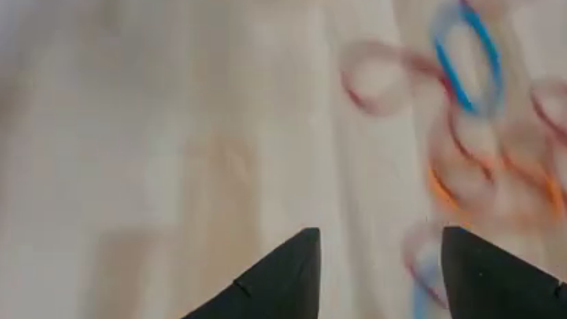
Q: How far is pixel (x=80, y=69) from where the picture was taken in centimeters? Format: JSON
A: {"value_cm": 28.1}
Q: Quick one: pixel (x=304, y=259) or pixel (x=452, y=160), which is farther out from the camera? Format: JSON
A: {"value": "pixel (x=452, y=160)"}
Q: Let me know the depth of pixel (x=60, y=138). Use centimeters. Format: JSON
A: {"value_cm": 26.4}
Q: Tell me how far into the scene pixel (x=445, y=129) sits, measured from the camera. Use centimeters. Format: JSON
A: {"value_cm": 24.6}
